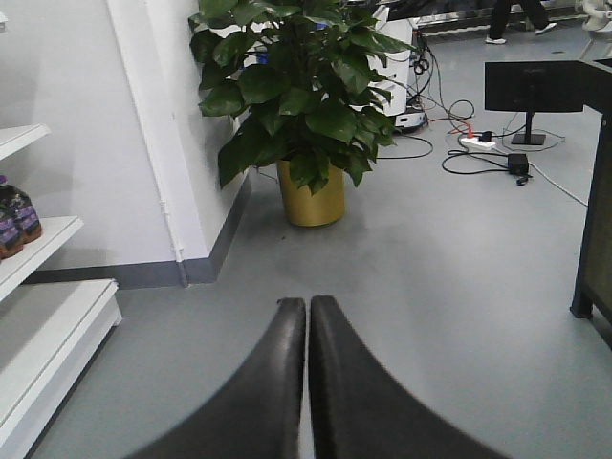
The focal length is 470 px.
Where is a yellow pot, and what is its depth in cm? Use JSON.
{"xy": [307, 209], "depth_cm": 218.6}
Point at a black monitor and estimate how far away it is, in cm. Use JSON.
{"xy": [545, 86], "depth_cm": 273.0}
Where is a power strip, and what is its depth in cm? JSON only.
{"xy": [470, 142], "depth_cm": 301.1}
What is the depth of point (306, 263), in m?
1.959
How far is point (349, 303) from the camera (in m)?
1.689
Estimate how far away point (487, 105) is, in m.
3.040
